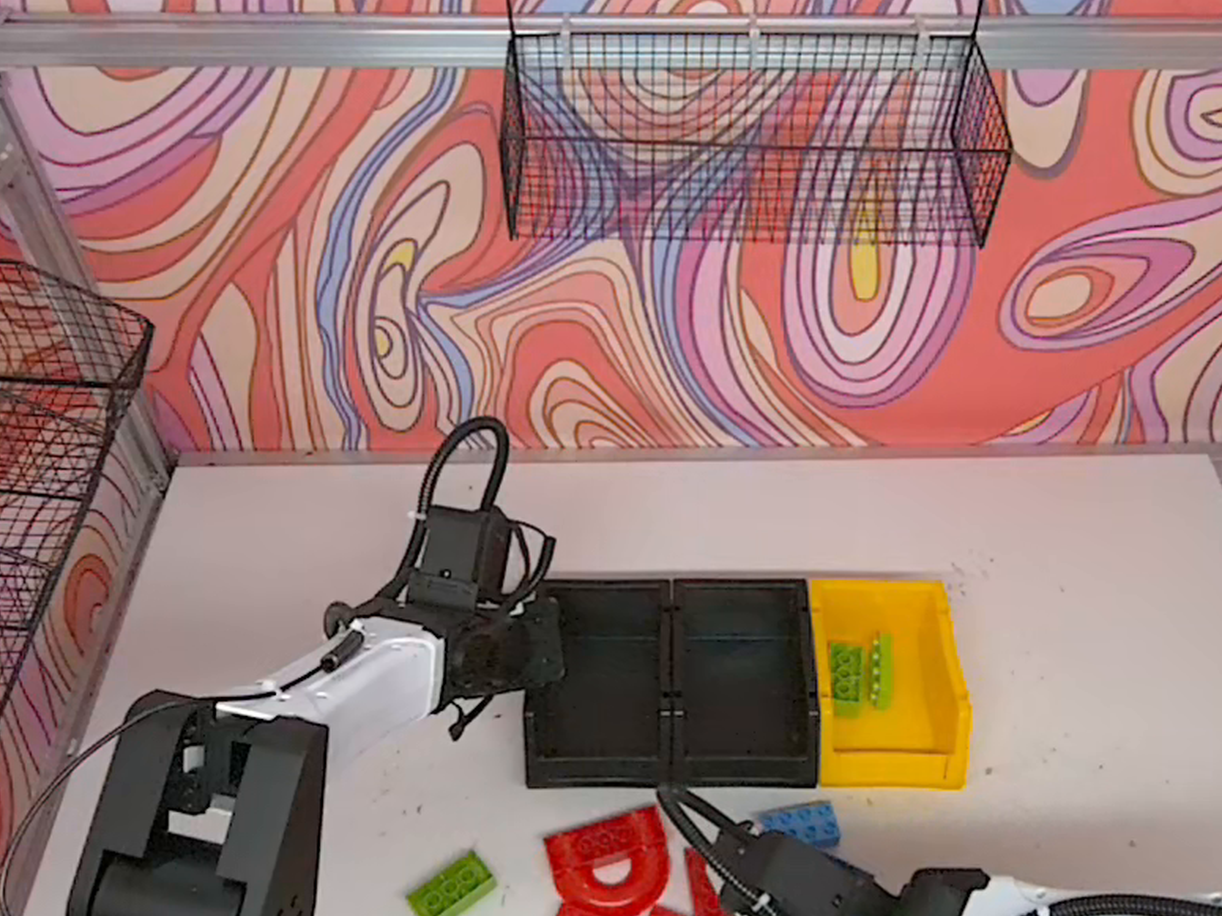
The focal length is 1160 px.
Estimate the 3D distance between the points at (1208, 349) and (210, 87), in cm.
98.6
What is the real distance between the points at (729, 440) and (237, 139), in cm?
56.7
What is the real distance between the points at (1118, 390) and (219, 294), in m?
0.933
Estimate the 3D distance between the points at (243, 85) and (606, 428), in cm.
48.5
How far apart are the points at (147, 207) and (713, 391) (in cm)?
57.0
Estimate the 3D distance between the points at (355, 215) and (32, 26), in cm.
28.4
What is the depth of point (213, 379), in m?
1.206
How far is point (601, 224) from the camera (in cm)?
108.8
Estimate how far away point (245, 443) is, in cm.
127.1
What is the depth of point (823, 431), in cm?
127.5
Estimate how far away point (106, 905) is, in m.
0.514
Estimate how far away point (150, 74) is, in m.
0.956
